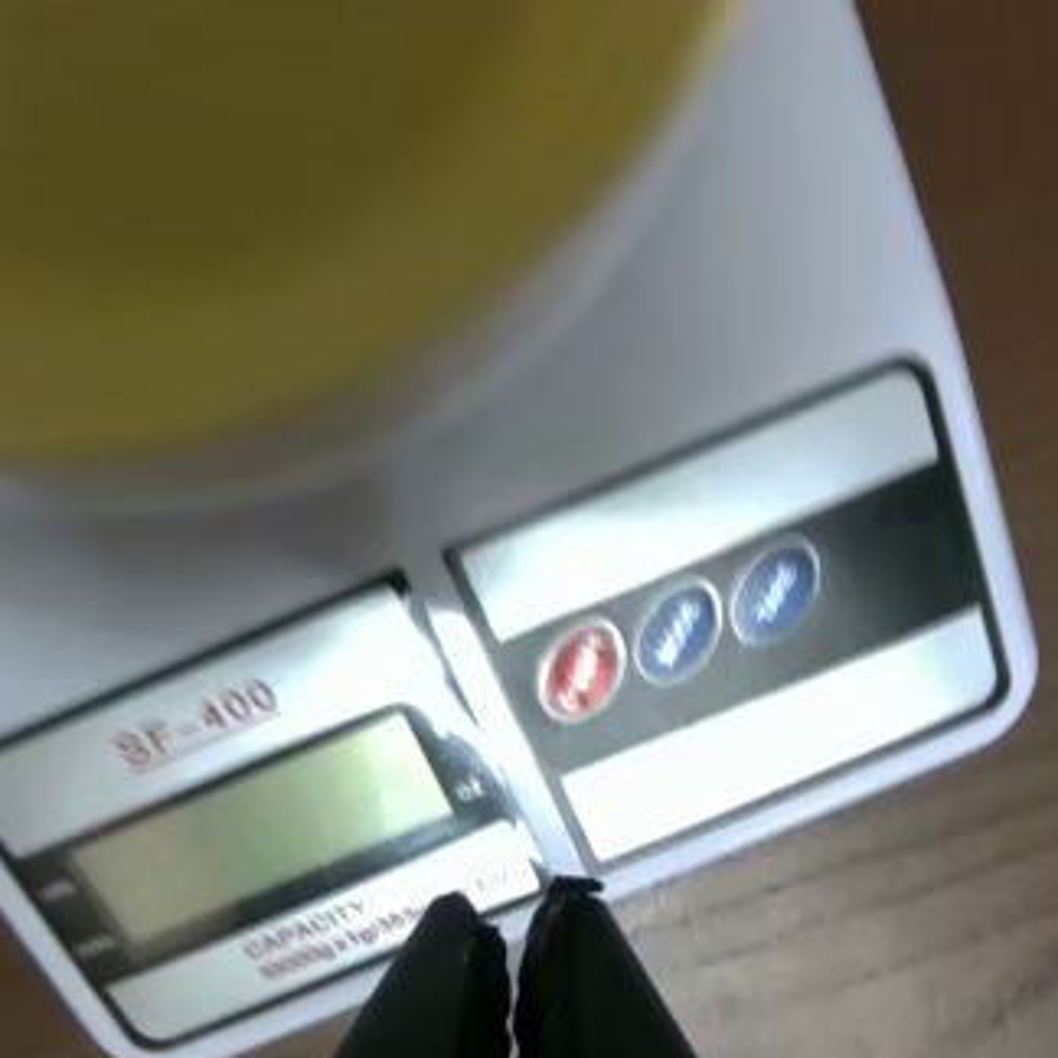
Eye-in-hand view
Now find how far the display near (344, 795) is from the scale near (628, 625). Measure in centimetres. Answer: The distance from the scale near (628, 625) to the display near (344, 795) is 4.6 cm.
In this picture, how far from the camera is the scale? Measure in centimetres. Answer: From where the picture was taken, the scale is about 14.6 cm away.
how long the display is? Measure in centimetres. Answer: The span of the display along its longest direction is 5.1 cm.
